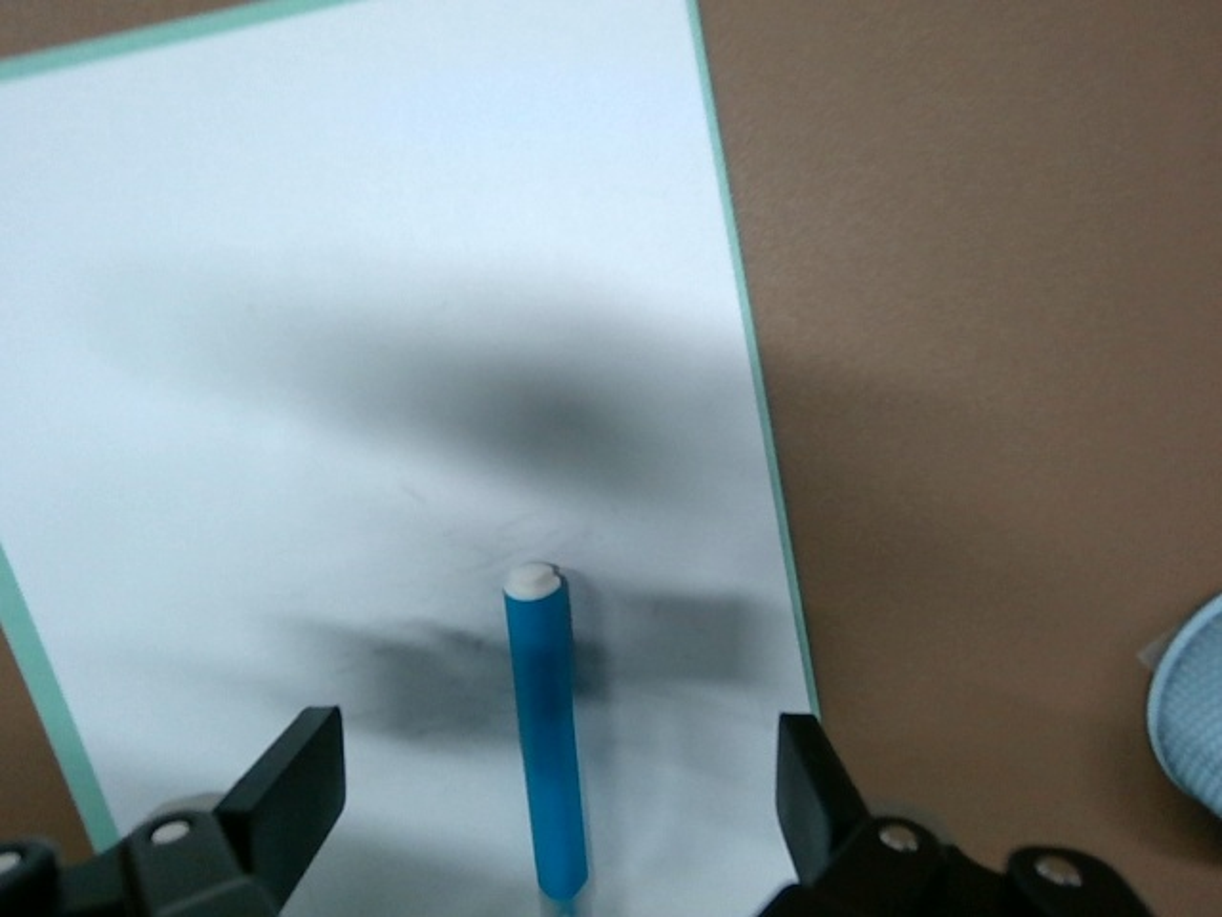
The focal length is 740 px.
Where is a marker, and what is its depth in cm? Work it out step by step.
Position in the image: (545, 746)
Edges: (519, 740), (576, 733)
Apparent span = √((576 − 519)² + (740 − 733)²) = 57 px
Physical span ≈ 1.6 cm
Distance = focal length × physical span / apparent span = 740 × 1.6 / 57 = 20.8 cm
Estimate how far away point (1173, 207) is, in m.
0.19
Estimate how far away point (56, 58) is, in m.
0.18
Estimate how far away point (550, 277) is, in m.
0.19
